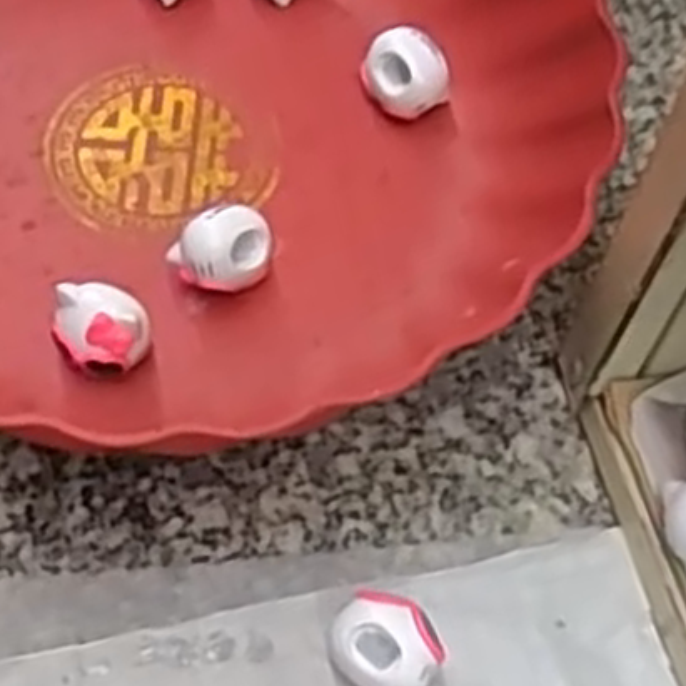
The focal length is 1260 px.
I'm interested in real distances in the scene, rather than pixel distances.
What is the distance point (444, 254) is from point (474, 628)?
11.1cm

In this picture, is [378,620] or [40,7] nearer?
[378,620]

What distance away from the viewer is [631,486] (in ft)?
1.04

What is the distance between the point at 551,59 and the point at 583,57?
0.01 metres

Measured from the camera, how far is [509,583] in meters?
0.31

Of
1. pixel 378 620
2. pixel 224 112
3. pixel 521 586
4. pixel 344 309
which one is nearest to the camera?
pixel 378 620

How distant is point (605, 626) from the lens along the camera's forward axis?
0.31 meters

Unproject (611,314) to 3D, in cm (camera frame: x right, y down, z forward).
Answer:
(6.2, -0.6, 30.4)

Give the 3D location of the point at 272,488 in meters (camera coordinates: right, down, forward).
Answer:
(-0.018, 0.037, 0.322)

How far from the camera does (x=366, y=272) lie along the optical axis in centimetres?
36.0

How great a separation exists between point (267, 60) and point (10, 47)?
0.08m

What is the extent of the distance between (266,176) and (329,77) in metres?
0.05

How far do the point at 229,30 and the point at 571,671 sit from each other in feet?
0.77

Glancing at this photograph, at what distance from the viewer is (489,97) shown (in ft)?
1.29

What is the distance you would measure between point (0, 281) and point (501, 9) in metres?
0.17

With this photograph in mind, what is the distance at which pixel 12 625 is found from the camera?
292 mm

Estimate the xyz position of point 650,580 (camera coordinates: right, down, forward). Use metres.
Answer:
(0.074, 0.058, 0.309)

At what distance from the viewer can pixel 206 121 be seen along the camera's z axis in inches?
15.25

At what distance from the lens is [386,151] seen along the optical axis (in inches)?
15.31

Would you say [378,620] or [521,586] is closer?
[378,620]

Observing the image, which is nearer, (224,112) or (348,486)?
(348,486)

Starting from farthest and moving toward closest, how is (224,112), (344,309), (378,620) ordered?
(224,112) → (344,309) → (378,620)

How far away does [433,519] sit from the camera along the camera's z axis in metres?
0.32
